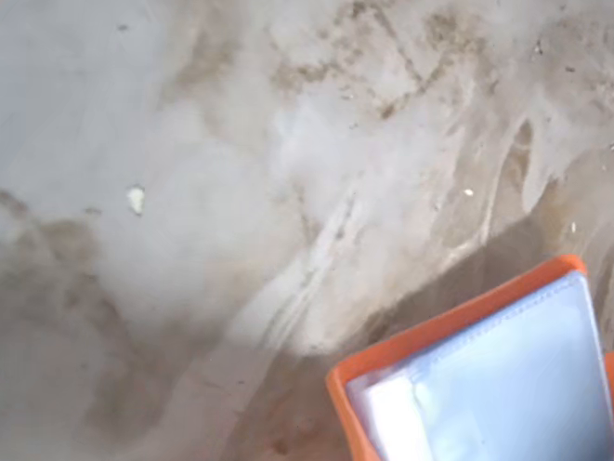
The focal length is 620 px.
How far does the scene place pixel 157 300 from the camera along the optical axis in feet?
0.40

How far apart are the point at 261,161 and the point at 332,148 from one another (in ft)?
0.05

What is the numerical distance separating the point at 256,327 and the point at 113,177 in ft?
0.12

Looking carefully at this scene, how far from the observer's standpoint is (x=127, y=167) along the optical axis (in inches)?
4.71

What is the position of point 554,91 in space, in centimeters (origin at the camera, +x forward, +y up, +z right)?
(16.8, 3.4, 6.7)

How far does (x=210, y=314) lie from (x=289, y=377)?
0.02 m

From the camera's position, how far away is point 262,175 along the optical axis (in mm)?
130

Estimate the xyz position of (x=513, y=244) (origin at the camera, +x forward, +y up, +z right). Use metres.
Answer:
(0.161, -0.004, 0.055)

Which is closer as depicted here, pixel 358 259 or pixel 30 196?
pixel 30 196

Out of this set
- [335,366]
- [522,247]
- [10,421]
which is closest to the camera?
[10,421]

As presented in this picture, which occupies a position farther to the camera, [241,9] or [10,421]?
[241,9]

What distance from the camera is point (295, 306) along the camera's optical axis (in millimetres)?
132

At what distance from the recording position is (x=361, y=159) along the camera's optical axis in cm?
14.1

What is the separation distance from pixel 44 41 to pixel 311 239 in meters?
0.05

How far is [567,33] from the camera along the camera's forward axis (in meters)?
0.17

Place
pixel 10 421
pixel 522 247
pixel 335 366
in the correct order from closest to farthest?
1. pixel 10 421
2. pixel 335 366
3. pixel 522 247

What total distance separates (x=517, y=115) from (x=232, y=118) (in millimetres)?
76

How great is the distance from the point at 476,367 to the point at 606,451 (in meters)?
0.05

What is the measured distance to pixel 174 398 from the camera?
0.12 meters

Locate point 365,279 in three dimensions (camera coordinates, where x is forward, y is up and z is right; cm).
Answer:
(14.0, -1.1, 1.3)

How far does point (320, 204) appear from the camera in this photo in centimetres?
13.6

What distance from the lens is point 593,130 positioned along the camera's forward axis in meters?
0.18

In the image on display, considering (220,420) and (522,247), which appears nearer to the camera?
(220,420)
